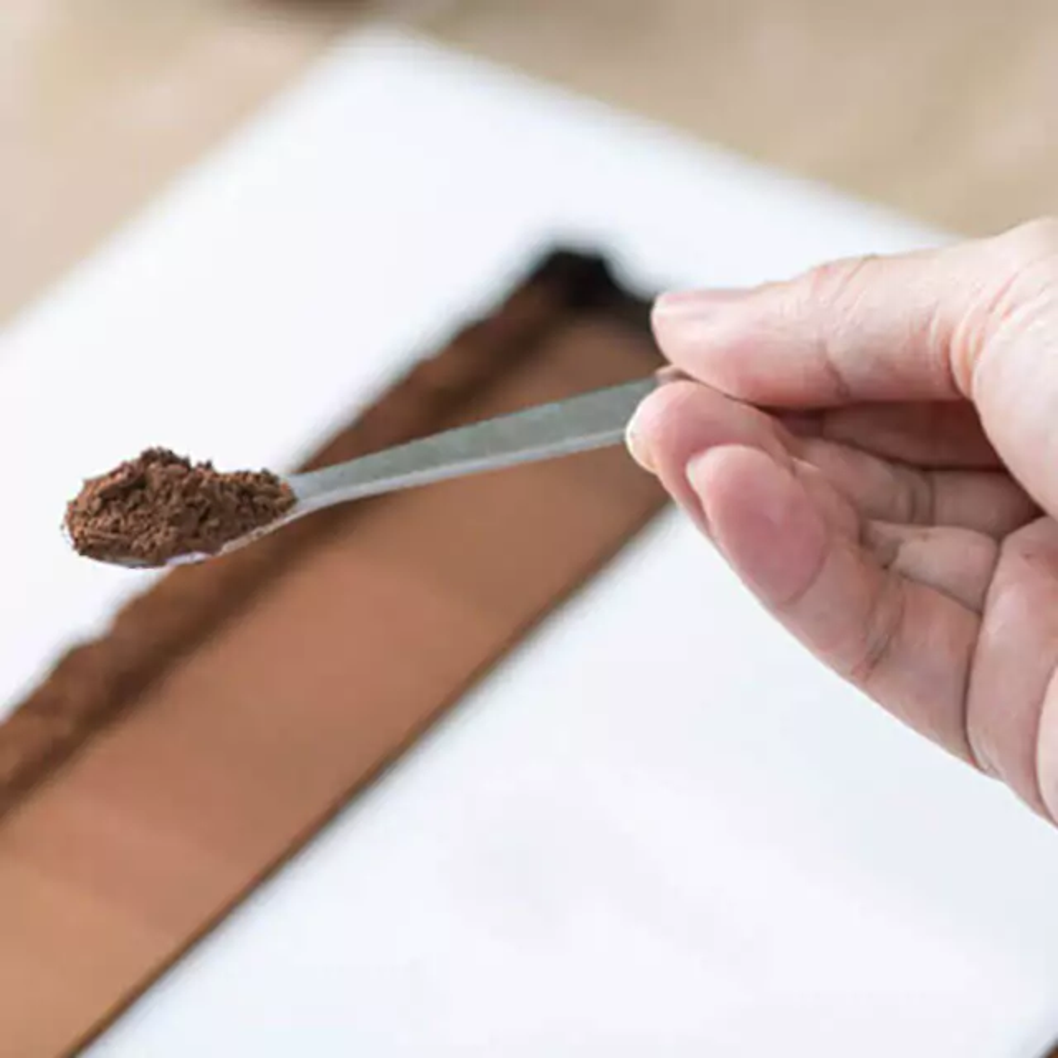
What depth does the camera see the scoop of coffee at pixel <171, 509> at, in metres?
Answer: ~0.355 metres.
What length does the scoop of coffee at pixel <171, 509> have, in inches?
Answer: ~1.2 inches.
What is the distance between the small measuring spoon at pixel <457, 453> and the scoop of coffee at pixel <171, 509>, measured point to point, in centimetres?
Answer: ~4.4 centimetres.
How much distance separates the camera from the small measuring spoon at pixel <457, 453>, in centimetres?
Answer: ~37.5 centimetres.
